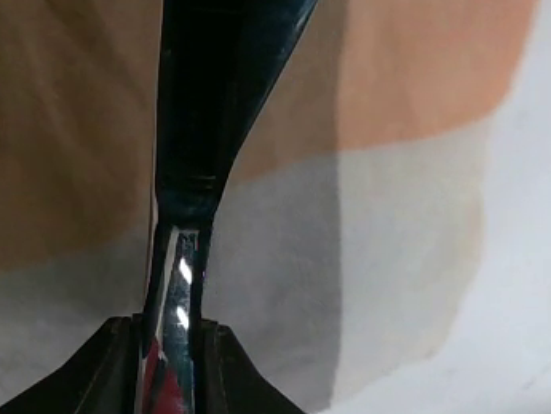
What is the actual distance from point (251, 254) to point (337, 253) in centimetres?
2.7

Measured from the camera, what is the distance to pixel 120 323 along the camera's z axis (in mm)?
135

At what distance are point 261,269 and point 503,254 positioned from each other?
5.04 inches

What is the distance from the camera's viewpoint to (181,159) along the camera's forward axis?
0.383 feet

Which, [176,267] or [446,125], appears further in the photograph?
[446,125]

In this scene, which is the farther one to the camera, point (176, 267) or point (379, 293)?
point (379, 293)

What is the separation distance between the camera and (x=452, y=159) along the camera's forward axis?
0.18 metres

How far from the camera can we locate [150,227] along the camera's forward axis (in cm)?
14.2

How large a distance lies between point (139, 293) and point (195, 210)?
45 mm

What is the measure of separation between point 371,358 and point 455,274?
39mm

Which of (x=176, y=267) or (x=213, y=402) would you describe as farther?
(x=176, y=267)

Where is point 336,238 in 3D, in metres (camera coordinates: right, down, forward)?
(0.016, 0.009, 0.175)

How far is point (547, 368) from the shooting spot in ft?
1.20

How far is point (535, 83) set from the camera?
20.2 cm

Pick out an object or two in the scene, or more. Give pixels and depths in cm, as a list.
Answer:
- checked cloth (32, 85): 11.1 cm
- shiny metal utensil (238, 19): 10.7 cm

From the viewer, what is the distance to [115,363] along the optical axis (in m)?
0.11

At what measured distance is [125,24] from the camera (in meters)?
0.12

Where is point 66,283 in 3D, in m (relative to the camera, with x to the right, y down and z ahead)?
(-0.049, 0.018, 0.141)
